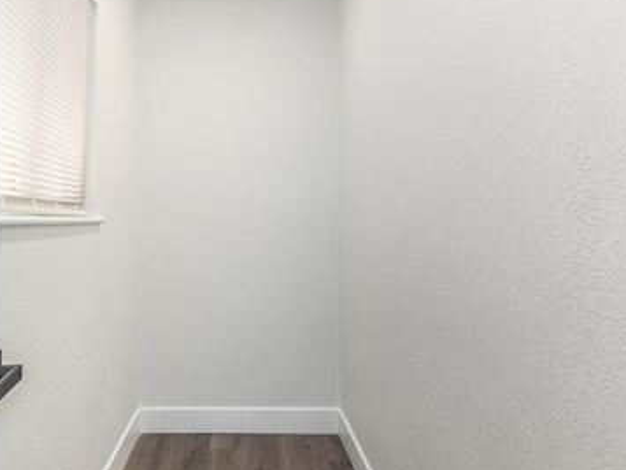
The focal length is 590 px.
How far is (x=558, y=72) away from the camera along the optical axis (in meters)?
1.00

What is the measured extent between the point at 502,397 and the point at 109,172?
1.87 m

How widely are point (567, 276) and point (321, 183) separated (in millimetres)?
2268

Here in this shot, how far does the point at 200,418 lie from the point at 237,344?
0.44 metres

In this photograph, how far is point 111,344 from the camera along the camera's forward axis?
8.15 feet

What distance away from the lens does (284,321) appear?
3229 millimetres

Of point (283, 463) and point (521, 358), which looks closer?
point (521, 358)

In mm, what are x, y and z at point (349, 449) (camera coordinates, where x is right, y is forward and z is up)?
(163, 2916, -1030)

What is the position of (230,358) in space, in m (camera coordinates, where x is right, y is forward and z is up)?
(-0.46, 3.20, -0.67)

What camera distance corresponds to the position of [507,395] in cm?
123

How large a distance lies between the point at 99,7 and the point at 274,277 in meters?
1.63

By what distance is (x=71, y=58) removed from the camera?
6.42 ft

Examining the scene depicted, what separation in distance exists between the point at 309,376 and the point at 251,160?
1219 mm

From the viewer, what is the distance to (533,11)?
1079mm

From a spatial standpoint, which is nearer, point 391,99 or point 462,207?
point 462,207

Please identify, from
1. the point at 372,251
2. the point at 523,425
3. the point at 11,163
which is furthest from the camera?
the point at 372,251

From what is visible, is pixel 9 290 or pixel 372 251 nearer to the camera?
pixel 9 290

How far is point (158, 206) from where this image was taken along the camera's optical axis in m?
3.11

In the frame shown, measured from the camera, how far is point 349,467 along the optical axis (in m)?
2.82

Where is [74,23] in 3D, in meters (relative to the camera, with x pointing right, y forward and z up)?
(-0.85, 1.97, 0.75)

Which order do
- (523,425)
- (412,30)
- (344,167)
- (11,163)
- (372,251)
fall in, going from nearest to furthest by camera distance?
(523,425)
(11,163)
(412,30)
(372,251)
(344,167)

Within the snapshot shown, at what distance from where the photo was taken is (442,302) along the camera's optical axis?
1.60m

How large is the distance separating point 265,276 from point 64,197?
4.75ft
